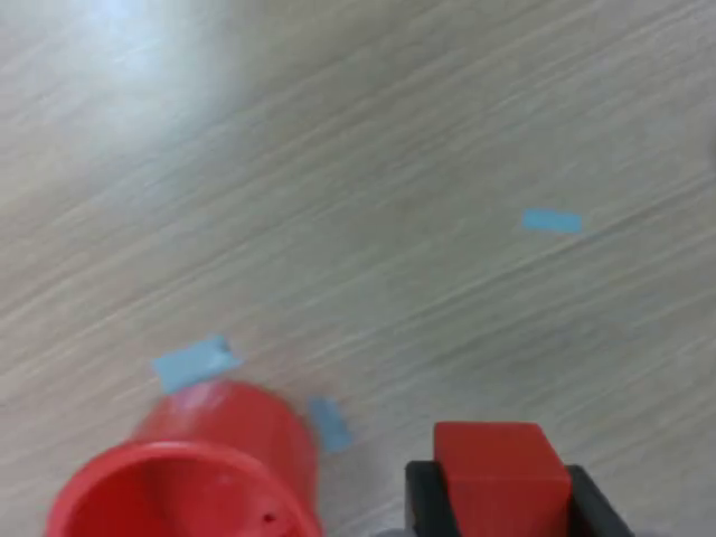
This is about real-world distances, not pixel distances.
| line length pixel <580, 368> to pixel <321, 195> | 13.1 centimetres |
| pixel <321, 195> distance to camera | 27.3 centimetres |
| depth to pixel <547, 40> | 25.8 centimetres |
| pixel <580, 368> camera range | 29.0 centimetres |
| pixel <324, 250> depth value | 27.9 centimetres |
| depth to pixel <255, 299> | 28.4 centimetres |
